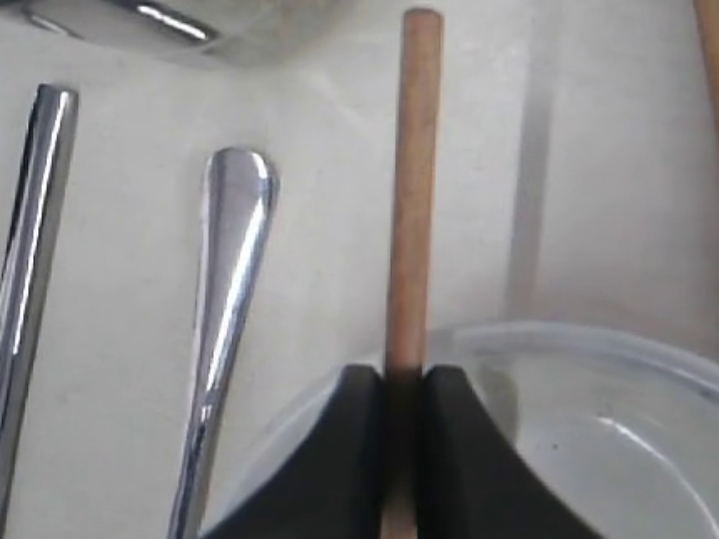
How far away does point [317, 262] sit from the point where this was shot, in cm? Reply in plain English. The picture puts point [317, 262] at a depth of 19.9 cm.
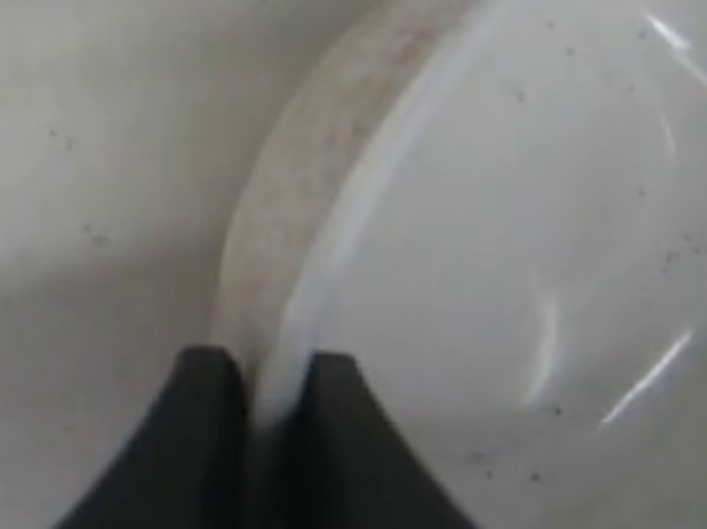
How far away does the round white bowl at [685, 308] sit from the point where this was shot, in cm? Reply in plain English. The picture puts the round white bowl at [685, 308] at a depth of 19.1 cm.
